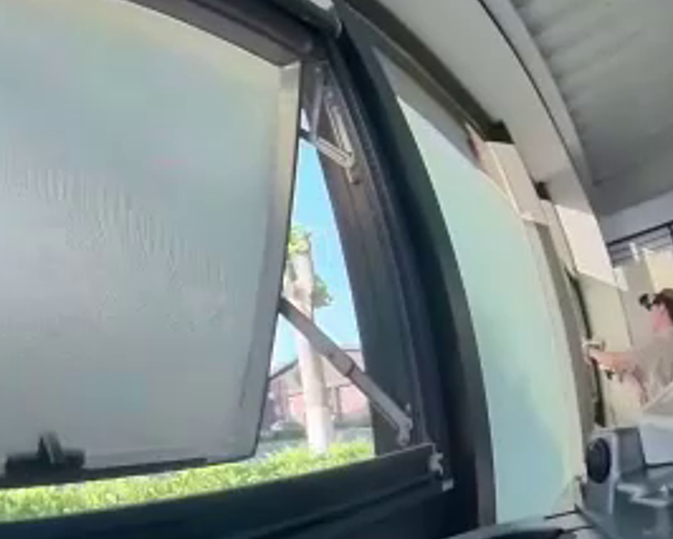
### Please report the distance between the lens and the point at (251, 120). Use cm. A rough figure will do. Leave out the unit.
72

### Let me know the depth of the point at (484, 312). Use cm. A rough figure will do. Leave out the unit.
106

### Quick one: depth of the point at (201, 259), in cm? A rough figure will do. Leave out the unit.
61

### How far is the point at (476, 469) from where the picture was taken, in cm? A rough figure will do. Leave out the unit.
48

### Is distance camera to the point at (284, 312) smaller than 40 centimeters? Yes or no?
no

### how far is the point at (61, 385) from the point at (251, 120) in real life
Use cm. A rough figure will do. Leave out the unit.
58

